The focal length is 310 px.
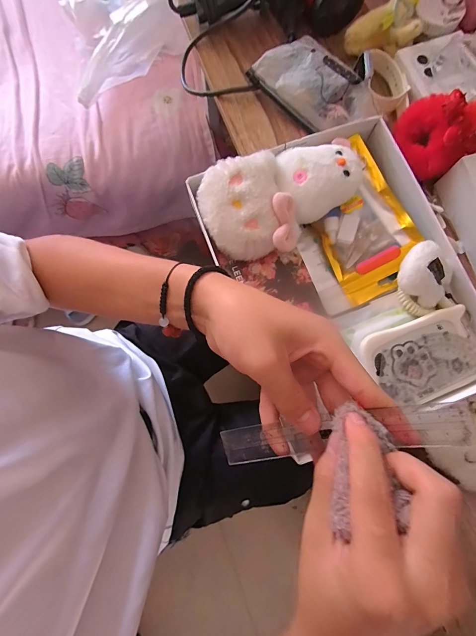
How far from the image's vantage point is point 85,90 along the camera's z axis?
54.0 centimetres

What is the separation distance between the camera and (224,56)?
1.373 ft

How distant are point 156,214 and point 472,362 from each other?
649mm

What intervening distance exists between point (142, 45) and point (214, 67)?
0.225m

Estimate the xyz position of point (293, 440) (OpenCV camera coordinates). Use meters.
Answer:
(0.039, 0.086, 0.221)

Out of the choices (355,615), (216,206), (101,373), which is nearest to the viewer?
(355,615)

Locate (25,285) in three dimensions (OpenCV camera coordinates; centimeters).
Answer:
(-19.0, -2.9, 28.0)

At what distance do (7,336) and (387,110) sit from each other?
1.623 feet

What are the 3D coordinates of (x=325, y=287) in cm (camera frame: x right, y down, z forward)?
(9.9, -3.4, 35.4)

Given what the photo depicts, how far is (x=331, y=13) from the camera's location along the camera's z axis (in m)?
0.391

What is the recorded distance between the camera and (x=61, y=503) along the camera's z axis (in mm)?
228

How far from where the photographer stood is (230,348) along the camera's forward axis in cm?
20.6

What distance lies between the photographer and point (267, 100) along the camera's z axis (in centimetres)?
40.0

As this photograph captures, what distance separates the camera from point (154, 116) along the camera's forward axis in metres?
0.603

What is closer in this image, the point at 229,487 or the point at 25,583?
the point at 25,583

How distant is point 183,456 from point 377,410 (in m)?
0.359

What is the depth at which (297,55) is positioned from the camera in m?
0.384

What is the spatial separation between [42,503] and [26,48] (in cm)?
87.9

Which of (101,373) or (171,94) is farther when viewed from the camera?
(171,94)

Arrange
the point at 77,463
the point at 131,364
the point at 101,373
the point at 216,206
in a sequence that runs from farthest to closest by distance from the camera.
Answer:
the point at 131,364
the point at 101,373
the point at 216,206
the point at 77,463

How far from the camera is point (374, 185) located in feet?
1.161

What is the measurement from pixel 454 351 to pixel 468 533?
18.3 centimetres

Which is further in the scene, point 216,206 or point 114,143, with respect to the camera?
point 114,143
